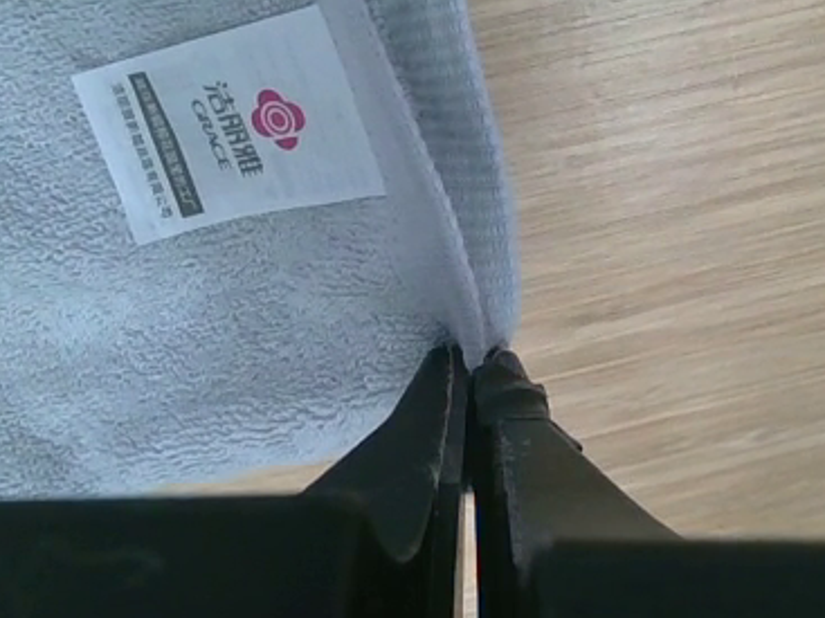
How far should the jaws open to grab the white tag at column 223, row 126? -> 3.4 centimeters.
